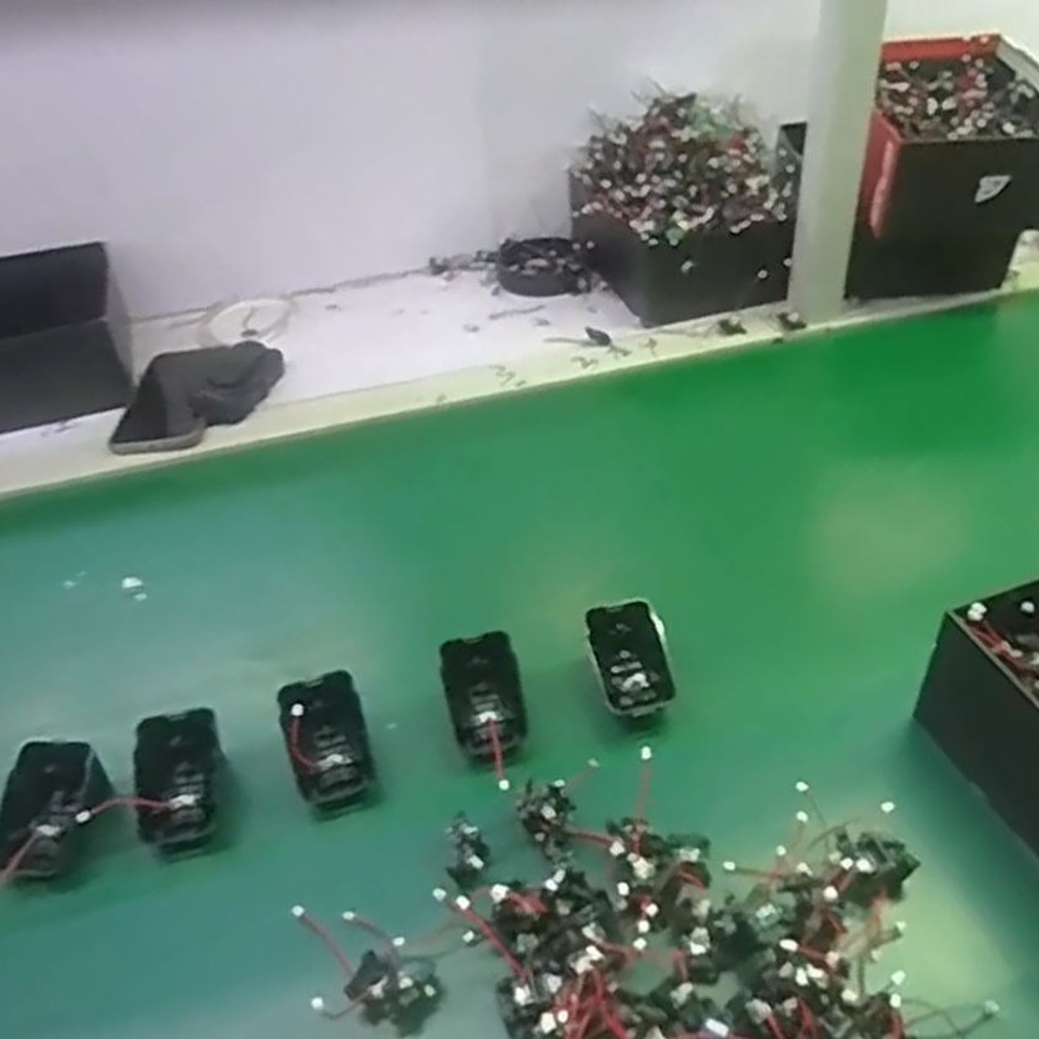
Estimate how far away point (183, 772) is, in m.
0.507
